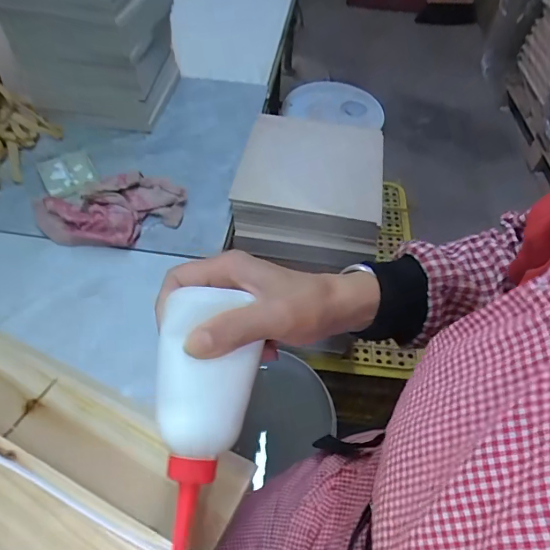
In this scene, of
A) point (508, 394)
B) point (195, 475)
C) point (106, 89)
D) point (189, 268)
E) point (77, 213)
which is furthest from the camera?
point (106, 89)

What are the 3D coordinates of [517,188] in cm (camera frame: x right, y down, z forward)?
(95.5, -34.1, 165.3)

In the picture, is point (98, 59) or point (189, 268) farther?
point (98, 59)

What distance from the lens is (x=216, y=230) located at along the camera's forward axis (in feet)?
1.740

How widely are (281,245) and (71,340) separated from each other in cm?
27.7

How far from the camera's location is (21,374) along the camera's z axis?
0.394 meters

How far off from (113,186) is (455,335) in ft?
1.485

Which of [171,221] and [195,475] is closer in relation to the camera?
[195,475]

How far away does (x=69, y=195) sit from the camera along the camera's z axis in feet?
1.849

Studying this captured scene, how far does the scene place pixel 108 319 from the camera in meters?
0.449

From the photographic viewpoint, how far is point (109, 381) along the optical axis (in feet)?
1.334

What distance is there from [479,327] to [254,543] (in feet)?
1.214

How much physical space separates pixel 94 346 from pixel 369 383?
2.133ft

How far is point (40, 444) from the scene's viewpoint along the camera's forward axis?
35.9cm

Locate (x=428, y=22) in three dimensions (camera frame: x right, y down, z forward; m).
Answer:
(0.820, -1.355, 2.251)

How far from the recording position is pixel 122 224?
496 millimetres

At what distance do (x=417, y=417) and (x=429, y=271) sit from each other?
0.137 metres

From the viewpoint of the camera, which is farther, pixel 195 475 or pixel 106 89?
pixel 106 89

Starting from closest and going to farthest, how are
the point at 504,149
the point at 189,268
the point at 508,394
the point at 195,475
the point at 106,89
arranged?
the point at 508,394
the point at 195,475
the point at 189,268
the point at 106,89
the point at 504,149

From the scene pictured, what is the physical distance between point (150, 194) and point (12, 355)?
0.244 metres

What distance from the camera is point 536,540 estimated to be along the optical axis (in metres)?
0.141

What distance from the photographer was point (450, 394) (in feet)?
0.674

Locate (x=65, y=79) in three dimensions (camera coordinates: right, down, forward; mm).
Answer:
(-295, -276, 591)
